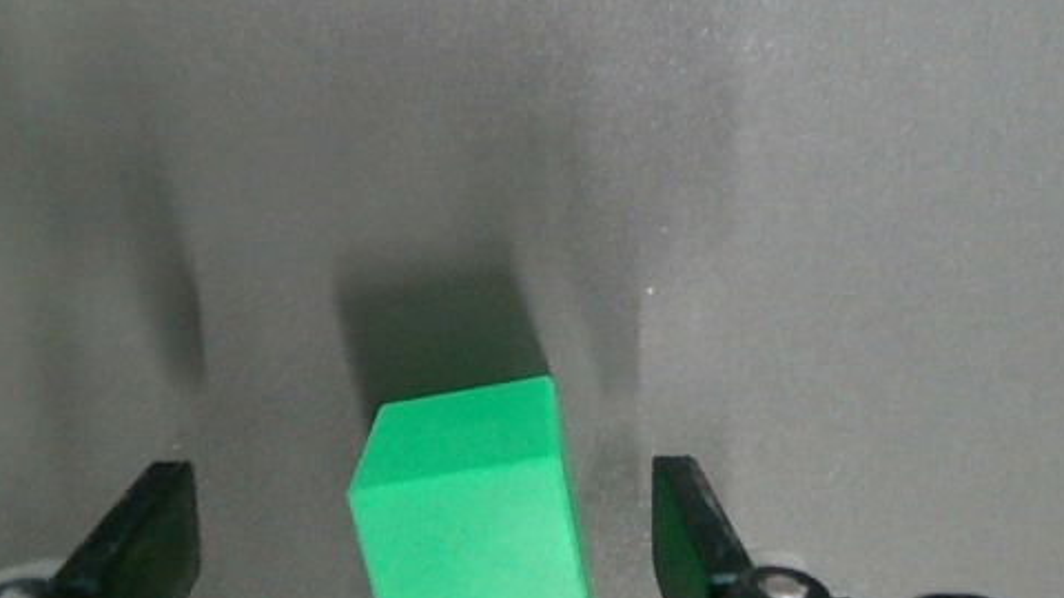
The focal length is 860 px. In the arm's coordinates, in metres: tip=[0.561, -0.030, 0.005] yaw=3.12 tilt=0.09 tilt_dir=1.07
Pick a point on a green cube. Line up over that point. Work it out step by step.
Green cube: pixel (475, 526)
Going straight down, the gripper lands at: (427, 522)
Offset right in the picture ≈ 0.011 m
Offset up in the picture ≈ 0.014 m
Picture right, in the arm's axes = (cos(yaw), sin(yaw)) = (cos(3.12), sin(3.12)) = (-1.000, 0.022)
Picture up, in the arm's axes = (-sin(yaw), cos(yaw)) = (-0.022, -1.000)
Move = offset right × picture right + offset up × picture up = 0.011 × (-1.000, 0.022) + 0.014 × (-0.022, -1.000) = (-0.011, -0.014) m
Target = tip + move = (0.561, -0.030) + (-0.011, -0.014) = (0.550, -0.044) m
Distance to move = √((-0.011)² + (-0.014)²) = 0.018 m
Already lined up (within 0.02 m)? 0.018 < 0.02, so yes
